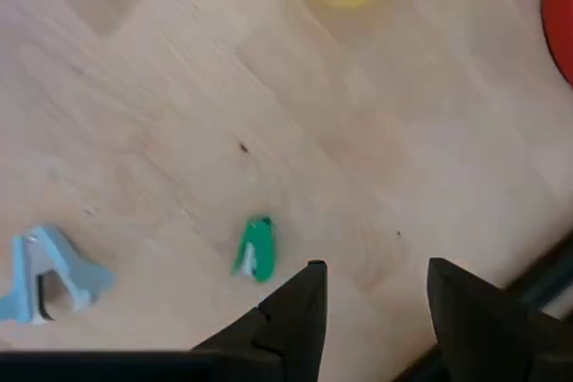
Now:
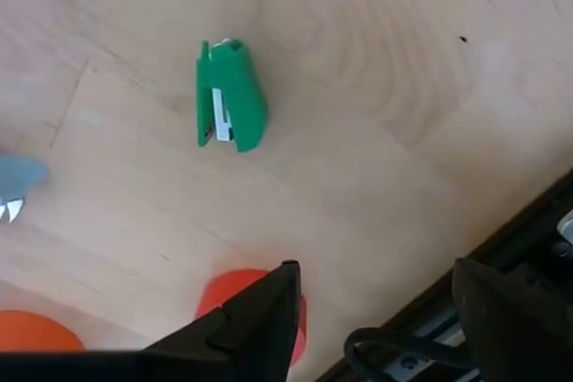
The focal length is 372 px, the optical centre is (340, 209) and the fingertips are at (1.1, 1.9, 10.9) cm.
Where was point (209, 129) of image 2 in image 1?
[240, 266]
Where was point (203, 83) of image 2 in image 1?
[244, 239]
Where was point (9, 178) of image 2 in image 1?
[93, 279]
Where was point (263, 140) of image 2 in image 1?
[271, 276]
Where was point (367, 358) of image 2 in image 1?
out of view
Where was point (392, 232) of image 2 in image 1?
[347, 351]
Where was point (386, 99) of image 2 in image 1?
[351, 261]
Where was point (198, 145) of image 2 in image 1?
[231, 275]
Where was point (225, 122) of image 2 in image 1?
[251, 264]
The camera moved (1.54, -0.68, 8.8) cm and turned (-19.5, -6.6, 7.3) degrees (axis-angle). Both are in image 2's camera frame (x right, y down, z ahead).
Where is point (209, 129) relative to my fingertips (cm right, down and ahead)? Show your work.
Match in image 1: (240, 266)
Lens distortion: small
With the camera's turn undone = (240, 266) rotated by (19.5, 6.6, -7.3) degrees = (285, 148)
Shift in x = 285 - 209 = 76 px
Pixels from centre = 285 - 340 = -55 px
Depth = (focal length × move right - pixels from centre × move ahead) / shift = (372 × 1.54 - (-55) × 8.8) / 76 = (572.88 - (-484)) / 76 = 1056.88 / 76 = 13.9 cm
Right of the camera = (x - centre x) × depth / focal length = (209 - 340) × 13.9 / 372 = -4.9 cm
Down from the camera = (y - centre y) × depth / focal length = (129 - 209) × 13.9 / 372 = -3.0 cm
From the fingertips = (right, down, depth) - fingertips = (-4.9, -3.0, 13.9) - (1.1, 1.9, 10.9) = (-6.0, -4.9, 3.0) cm
Between the fingers? no
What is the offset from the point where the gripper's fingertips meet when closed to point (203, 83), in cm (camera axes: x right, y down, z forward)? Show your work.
Match in image 1: (244, 239)
Lens distortion: small
With the camera's turn undone = (244, 239) rotated by (19.5, 6.6, -7.3) degrees = (283, 121)
Shift in x = 283 - 203 = 80 px
Pixels from centre = 283 - 340 = -57 px
Depth = (focal length × move right - pixels from centre × move ahead) / shift = (372 × 1.54 - (-57) × 8.8) / 80 = (572.88 - (-501.6)) / 80 = 1074.48 / 80 = 13.4 cm
Right of the camera = (x - centre x) × depth / focal length = (203 - 340) × 13.4 / 372 = -4.9 cm
Down from the camera = (y - centre y) × depth / focal length = (83 - 209) × 13.4 / 372 = -4.5 cm
From the fingertips = (right, down, depth) - fingertips = (-4.9, -4.5, 13.4) - (1.1, 1.9, 10.9) = (-6.0, -6.4, 2.5) cm
Between the fingers? no
